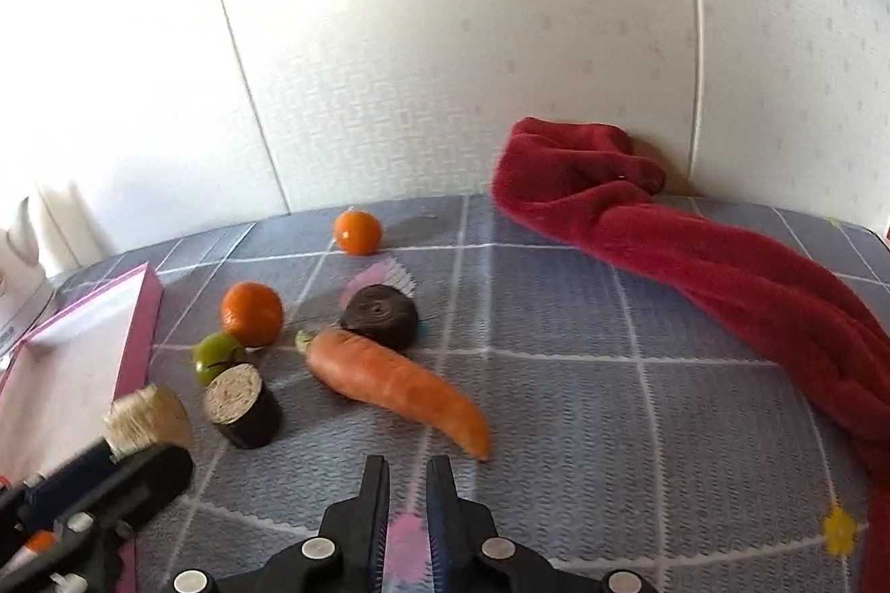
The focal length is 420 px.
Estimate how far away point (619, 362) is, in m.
0.19
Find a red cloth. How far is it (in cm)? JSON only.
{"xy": [574, 183], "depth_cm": 22.7}
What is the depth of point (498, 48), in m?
0.25
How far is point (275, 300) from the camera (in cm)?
24.1
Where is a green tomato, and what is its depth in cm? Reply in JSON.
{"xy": [218, 353], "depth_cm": 21.0}
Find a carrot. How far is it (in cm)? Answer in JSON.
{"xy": [349, 362], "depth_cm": 19.0}
